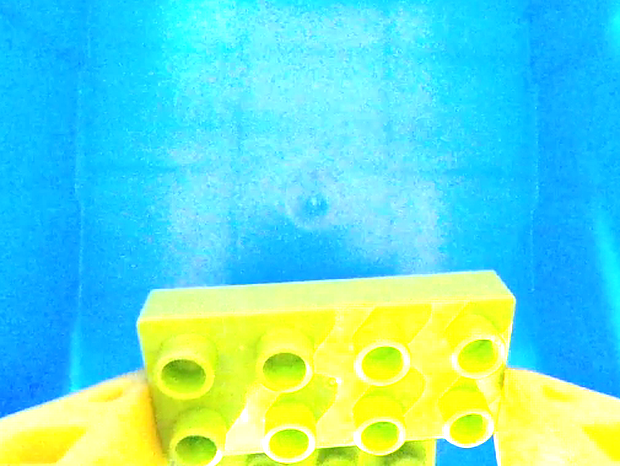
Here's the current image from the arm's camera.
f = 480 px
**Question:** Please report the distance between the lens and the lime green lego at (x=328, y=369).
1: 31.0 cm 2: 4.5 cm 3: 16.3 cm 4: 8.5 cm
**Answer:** 4

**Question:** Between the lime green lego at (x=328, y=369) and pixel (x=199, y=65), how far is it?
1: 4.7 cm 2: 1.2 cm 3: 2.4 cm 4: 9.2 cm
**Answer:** 4

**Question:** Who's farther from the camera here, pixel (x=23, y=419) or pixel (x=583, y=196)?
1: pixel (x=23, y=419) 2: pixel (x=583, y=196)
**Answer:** 2

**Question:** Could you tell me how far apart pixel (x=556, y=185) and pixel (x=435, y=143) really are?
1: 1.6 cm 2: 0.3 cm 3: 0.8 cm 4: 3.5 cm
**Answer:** 4

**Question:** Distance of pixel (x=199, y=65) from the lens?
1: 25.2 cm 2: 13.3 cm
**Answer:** 2

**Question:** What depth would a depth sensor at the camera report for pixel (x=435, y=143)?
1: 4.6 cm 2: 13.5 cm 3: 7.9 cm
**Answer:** 2

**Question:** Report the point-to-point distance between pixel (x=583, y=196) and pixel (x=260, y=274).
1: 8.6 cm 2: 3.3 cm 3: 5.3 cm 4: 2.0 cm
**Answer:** 1

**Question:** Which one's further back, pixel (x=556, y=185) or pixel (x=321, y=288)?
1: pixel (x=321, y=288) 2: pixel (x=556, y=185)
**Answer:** 2

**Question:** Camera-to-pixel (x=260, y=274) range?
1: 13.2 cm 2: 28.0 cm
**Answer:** 1

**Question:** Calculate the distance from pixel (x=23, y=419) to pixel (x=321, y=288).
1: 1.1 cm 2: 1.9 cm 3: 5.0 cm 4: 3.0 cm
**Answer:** 3

